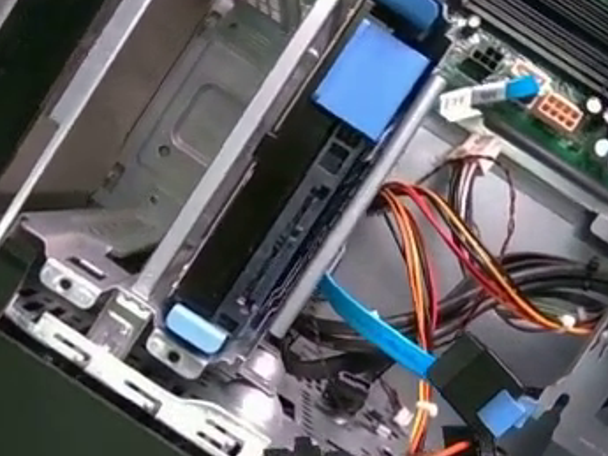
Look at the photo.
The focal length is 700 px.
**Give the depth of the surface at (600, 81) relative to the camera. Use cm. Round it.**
The depth is 32 cm.

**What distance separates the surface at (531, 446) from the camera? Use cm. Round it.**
I'd estimate 34 cm.

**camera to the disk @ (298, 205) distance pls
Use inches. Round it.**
Estimated at 8 in.

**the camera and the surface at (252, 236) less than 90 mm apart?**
No

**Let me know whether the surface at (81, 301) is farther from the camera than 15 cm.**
Yes

